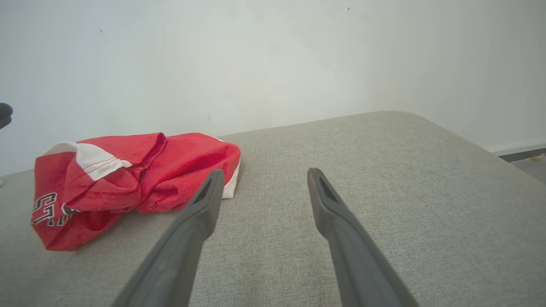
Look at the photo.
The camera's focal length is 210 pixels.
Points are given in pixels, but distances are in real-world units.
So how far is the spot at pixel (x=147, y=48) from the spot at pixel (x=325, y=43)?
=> 0.431 m
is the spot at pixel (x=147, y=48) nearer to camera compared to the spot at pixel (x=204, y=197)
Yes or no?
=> no
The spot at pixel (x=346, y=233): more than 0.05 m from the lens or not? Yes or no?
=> yes
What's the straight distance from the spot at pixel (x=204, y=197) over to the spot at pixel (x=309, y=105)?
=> 0.543 m
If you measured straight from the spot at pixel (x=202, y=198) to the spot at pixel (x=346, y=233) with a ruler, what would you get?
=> 0.061 m
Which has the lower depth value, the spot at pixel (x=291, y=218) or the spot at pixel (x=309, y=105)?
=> the spot at pixel (x=291, y=218)
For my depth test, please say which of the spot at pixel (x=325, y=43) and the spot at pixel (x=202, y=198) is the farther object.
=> the spot at pixel (x=325, y=43)
